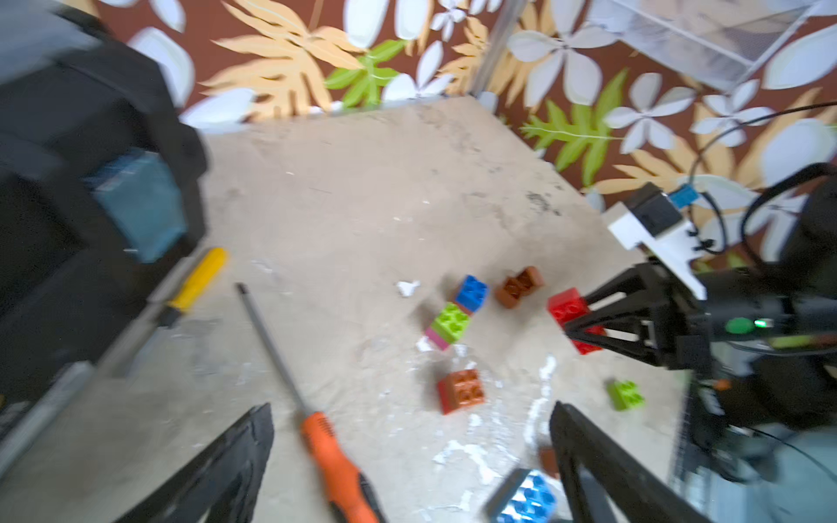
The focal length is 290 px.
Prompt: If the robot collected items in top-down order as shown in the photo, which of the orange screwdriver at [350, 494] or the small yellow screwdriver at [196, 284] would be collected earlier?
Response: The small yellow screwdriver.

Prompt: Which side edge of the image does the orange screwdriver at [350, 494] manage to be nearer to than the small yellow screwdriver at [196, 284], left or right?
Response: Right.

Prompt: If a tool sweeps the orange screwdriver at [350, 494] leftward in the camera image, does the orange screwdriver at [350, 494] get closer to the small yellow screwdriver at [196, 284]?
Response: Yes.

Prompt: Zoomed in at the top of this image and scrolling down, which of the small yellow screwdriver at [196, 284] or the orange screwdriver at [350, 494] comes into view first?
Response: The small yellow screwdriver.

